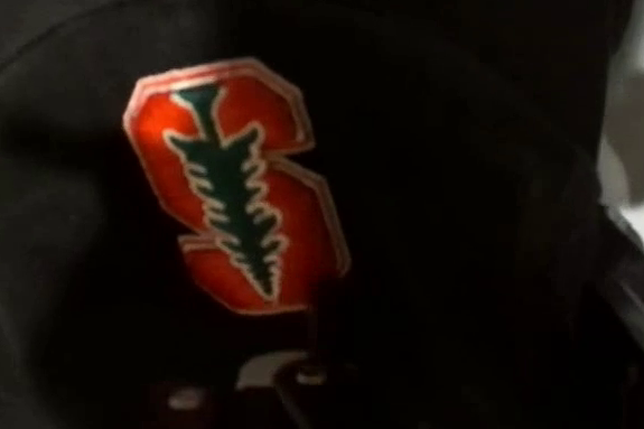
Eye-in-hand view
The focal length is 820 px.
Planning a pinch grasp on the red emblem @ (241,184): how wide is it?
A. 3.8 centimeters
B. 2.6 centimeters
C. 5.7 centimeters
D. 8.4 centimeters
B
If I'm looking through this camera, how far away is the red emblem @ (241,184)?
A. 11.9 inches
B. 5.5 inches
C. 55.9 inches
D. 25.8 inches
B
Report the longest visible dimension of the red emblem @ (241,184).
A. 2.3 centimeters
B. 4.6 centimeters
B
